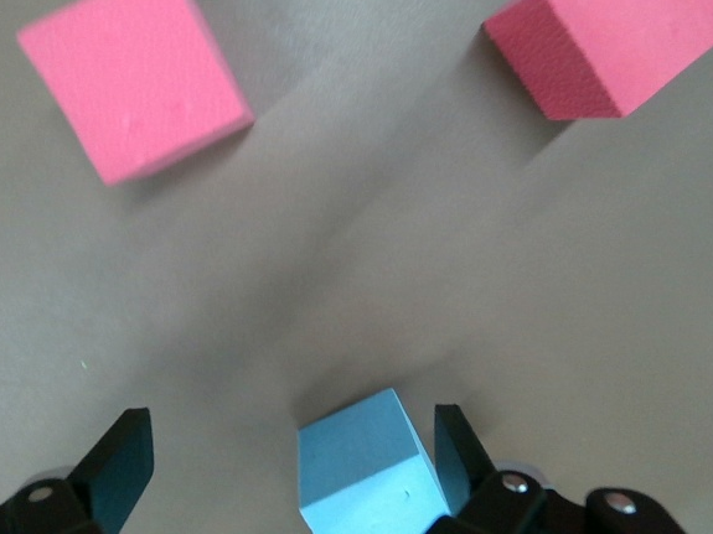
In the picture, is the pink block at (128, 57) further left or further right than the light blue block at (367, 478)?
left
To drag the light blue block at (367, 478) across to the pink block at (128, 57), does it go up or down in the image?
up
